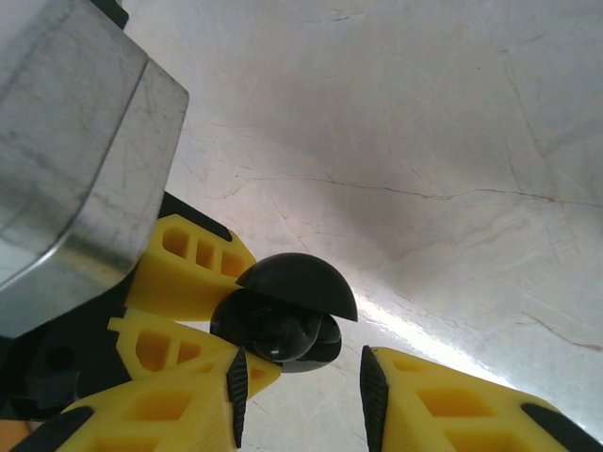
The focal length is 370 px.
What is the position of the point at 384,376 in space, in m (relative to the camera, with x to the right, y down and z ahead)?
(0.017, 0.029, 0.072)

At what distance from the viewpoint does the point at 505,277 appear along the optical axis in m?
0.14

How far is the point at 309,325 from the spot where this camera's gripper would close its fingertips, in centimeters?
2.7

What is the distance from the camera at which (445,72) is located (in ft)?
0.50

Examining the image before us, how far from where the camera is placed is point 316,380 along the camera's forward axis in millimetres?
213

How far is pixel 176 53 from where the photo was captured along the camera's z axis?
0.902ft

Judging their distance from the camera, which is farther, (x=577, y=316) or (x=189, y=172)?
(x=189, y=172)

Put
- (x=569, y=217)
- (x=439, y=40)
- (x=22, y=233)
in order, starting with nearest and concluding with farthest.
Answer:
(x=22, y=233) < (x=569, y=217) < (x=439, y=40)

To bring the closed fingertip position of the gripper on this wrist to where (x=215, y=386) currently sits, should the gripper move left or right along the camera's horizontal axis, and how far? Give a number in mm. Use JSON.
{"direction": "left", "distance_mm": 17}

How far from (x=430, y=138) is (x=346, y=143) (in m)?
0.04

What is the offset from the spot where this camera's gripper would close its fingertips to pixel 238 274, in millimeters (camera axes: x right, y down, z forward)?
(-24, -17, 48)

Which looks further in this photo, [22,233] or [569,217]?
[569,217]

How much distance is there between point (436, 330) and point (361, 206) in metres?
0.07

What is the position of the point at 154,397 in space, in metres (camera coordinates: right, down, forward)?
(-0.027, 0.032, 0.069)

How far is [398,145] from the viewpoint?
169 mm

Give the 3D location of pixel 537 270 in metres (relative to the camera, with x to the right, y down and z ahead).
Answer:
(0.090, 0.016, 0.138)

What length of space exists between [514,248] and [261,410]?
0.19 meters

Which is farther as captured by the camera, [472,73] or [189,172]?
[189,172]

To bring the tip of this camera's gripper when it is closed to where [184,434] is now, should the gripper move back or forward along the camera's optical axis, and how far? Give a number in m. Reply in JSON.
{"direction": "back", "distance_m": 0.038}

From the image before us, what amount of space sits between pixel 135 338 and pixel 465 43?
0.16 metres

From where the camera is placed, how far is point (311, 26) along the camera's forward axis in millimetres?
194

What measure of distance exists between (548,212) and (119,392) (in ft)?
0.48

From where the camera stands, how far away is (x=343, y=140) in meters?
0.19

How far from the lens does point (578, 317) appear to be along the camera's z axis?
131mm

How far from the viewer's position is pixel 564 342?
13.4cm

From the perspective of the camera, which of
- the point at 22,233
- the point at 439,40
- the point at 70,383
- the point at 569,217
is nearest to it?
the point at 22,233

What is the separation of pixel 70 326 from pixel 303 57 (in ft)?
0.56
